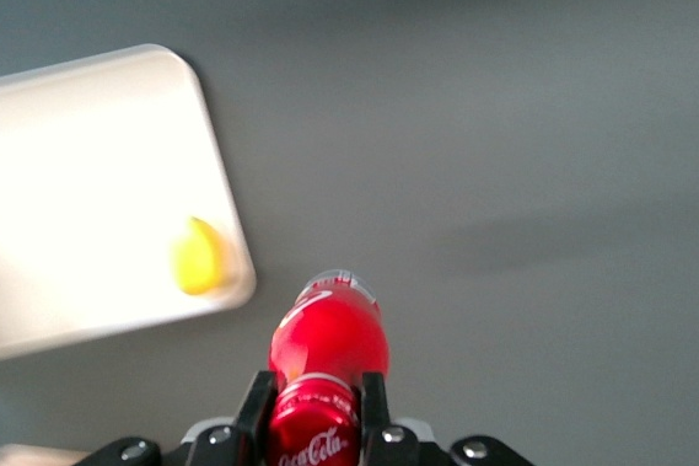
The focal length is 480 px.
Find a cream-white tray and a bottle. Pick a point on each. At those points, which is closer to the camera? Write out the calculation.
Cream-white tray: pixel (54, 111), depth: about 45.0 cm
Bottle: pixel (327, 339), depth: about 15.8 cm
Compare the depths: 15.8 < 45.0
Closer to the camera: bottle
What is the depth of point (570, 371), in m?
0.536
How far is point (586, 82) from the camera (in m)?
0.457
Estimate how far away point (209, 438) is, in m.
0.107
